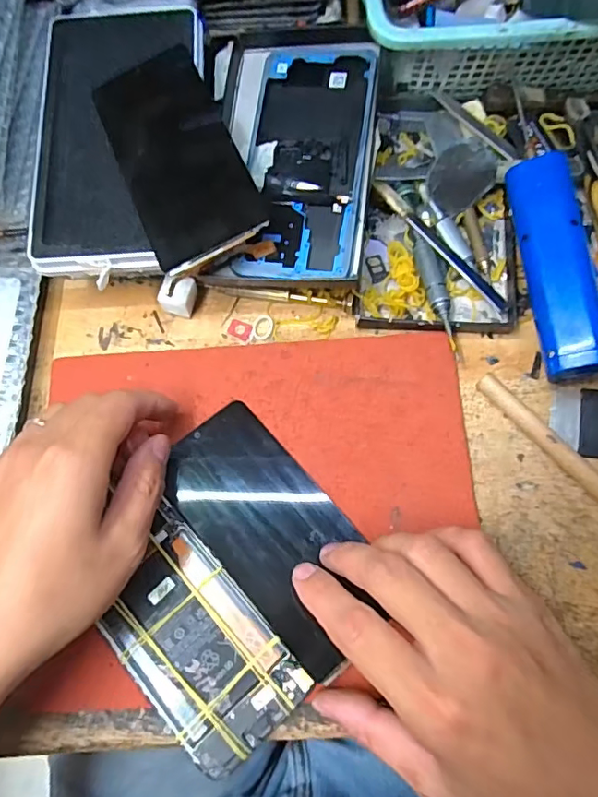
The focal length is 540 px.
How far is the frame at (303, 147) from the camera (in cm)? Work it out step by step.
Edge pixels: (307, 45), (291, 281)
Physical span across the view ≈ 14.4 cm
Apparent span = √((307 − 291)² + (281 − 45)²) = 237 px
Depth = focal length × physical span / apparent span = 540 × 14.4 / 237 = 32.8 cm
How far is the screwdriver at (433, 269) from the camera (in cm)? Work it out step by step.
Edge pixels: (402, 187), (456, 352)
Physical span across the view ≈ 10.7 cm
Apparent span = √((456 − 402)² + (352 − 187)²) = 174 px
Depth = focal length × physical span / apparent span = 540 × 10.7 / 174 = 33.2 cm
